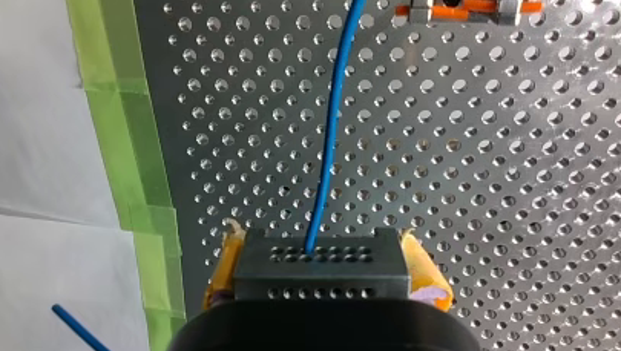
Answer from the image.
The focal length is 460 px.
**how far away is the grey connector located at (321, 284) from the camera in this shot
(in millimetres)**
100 millimetres from the camera.

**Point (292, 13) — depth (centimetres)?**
Estimated at 29.7 centimetres.

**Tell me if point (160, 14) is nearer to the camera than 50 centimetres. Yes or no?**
Yes

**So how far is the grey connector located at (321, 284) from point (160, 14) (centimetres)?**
roughly 26.8 centimetres

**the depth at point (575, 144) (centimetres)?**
I'd say 29.9 centimetres.

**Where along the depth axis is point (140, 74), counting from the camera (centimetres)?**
Somewhere near 33.1 centimetres.

